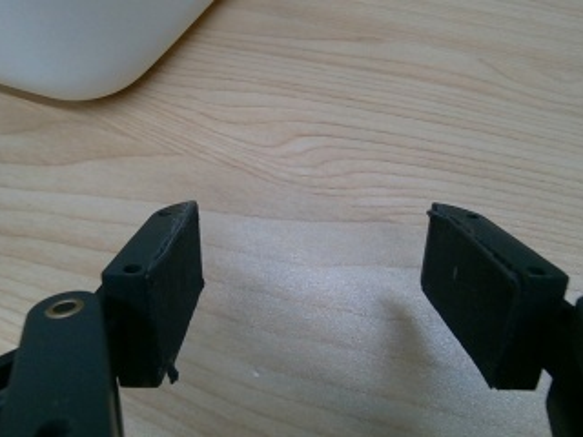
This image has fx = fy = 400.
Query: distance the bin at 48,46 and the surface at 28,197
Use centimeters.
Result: Close to 5.4 centimeters.
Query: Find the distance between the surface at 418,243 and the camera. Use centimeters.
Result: Roughly 12.9 centimeters.
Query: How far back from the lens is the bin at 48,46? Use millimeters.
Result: About 131 millimeters.
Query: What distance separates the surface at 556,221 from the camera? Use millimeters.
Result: Somewhere near 132 millimeters.
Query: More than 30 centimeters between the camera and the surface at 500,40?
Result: No.
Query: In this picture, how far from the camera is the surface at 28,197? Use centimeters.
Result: Depth: 14.1 centimeters.
